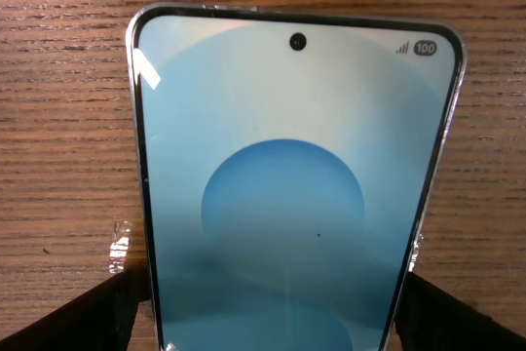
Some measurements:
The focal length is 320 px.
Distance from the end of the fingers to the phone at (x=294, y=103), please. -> 5.6 cm.
